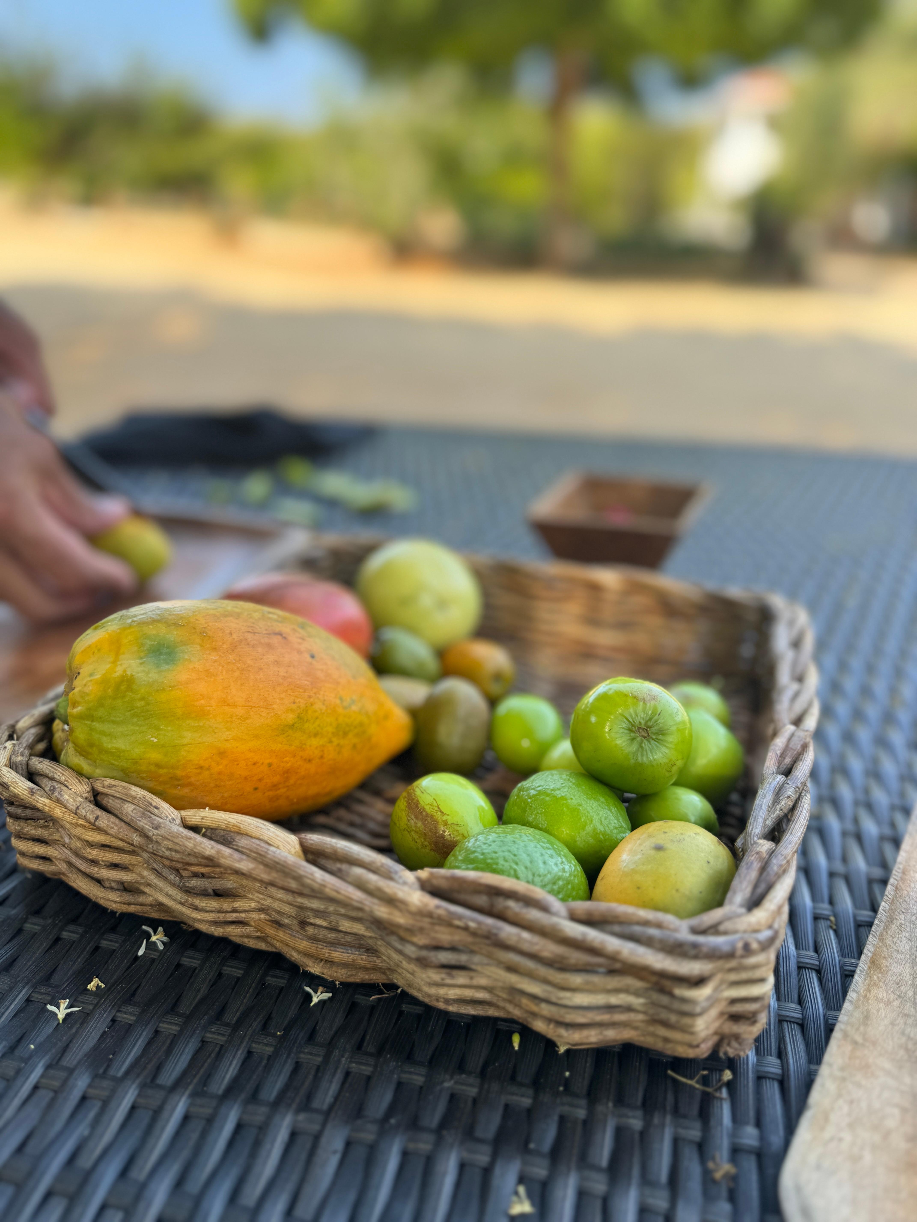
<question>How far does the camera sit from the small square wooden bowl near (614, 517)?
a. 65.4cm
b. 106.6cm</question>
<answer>b</answer>
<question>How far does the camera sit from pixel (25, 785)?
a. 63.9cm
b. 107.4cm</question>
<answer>a</answer>
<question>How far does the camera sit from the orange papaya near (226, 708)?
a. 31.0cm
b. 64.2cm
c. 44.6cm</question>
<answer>b</answer>
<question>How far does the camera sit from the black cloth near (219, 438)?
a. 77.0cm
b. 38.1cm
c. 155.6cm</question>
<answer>c</answer>
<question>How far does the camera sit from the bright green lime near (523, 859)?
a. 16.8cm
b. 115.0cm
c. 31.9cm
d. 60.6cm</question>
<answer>d</answer>
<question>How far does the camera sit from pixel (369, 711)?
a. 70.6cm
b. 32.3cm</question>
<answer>a</answer>
